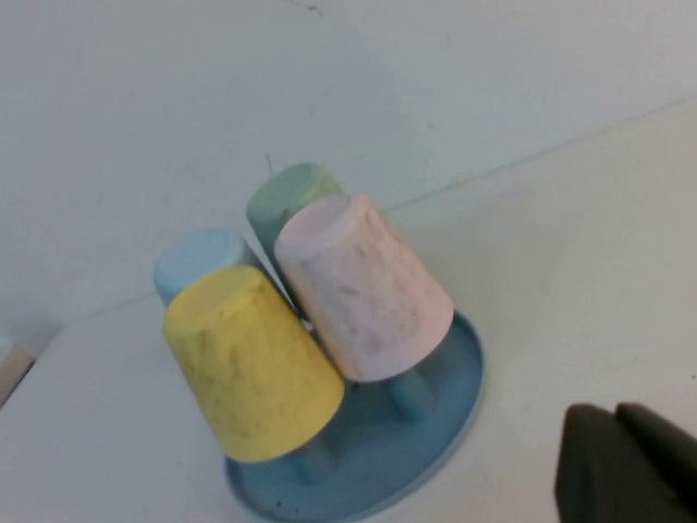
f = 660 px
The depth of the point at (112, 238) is 71.8 cm.
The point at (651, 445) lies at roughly 9.8 cm from the camera.
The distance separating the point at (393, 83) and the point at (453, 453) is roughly 33.1 cm.
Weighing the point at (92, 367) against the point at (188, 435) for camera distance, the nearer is the point at (188, 435).
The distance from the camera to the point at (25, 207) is 70.6 cm.
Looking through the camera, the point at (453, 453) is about 37.2 cm away.
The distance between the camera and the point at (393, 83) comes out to 56.9 cm.
